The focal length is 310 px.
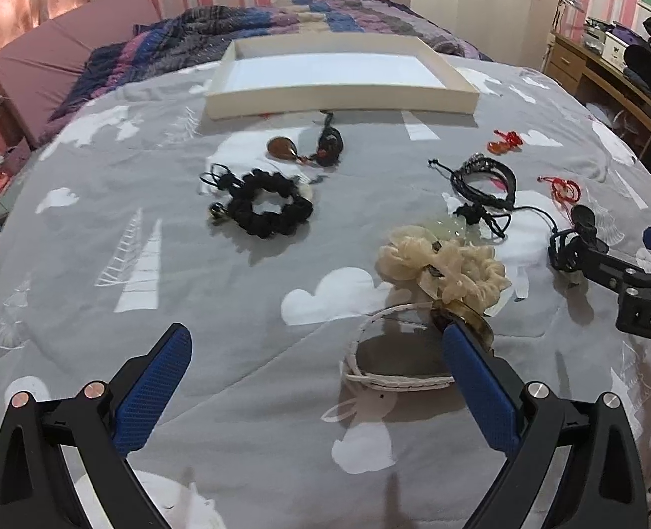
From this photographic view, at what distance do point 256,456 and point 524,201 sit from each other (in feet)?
0.96

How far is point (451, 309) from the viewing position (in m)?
0.15

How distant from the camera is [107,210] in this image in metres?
0.23

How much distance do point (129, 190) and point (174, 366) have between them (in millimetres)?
227

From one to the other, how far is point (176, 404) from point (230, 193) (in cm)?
15.7

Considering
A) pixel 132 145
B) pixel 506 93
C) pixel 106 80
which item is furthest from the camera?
pixel 106 80

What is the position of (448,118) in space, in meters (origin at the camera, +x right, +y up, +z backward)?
(0.148, 0.169, -0.314)

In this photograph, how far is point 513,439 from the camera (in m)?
0.06

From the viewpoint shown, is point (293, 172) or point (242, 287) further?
point (293, 172)

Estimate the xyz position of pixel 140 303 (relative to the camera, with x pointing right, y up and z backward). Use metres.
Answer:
(-0.126, -0.029, -0.183)

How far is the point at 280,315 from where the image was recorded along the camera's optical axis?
183 millimetres

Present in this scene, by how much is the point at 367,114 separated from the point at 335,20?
59.89 inches

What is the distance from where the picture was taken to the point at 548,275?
19.8cm

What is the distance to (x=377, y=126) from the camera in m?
0.30

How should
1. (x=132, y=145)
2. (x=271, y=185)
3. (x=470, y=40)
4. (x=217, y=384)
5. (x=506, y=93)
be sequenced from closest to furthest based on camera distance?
(x=217, y=384)
(x=271, y=185)
(x=132, y=145)
(x=506, y=93)
(x=470, y=40)

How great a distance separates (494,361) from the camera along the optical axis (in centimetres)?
8.3

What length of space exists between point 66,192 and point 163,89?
0.23 m

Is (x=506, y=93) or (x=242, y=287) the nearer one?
(x=242, y=287)

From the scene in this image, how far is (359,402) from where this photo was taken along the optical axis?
155 mm

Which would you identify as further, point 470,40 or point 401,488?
point 470,40

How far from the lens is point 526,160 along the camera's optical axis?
0.913ft

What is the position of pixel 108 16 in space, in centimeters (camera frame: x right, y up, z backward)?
(-150.2, 167.5, -117.4)

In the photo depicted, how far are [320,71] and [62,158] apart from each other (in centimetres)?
38.8
